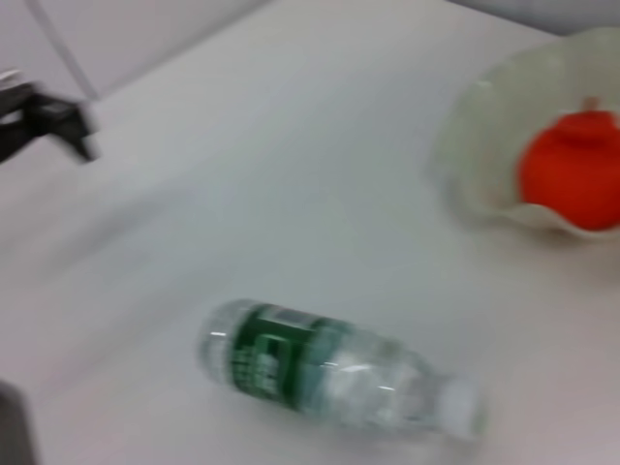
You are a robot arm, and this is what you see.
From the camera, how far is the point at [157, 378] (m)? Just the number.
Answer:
0.444
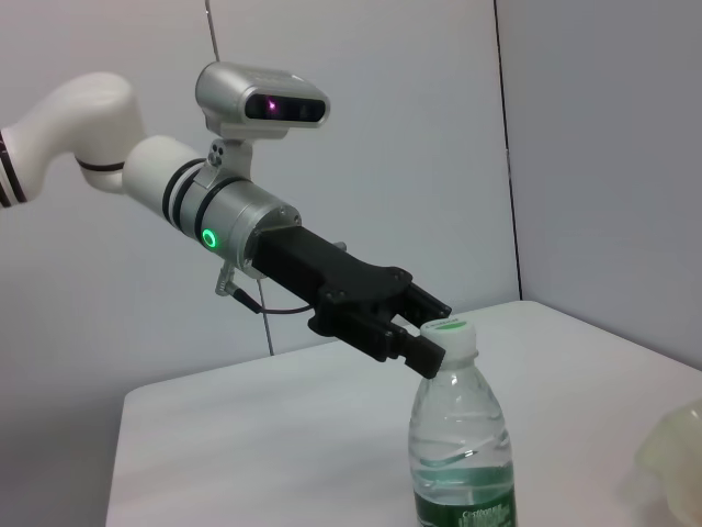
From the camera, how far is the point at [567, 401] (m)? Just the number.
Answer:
0.688
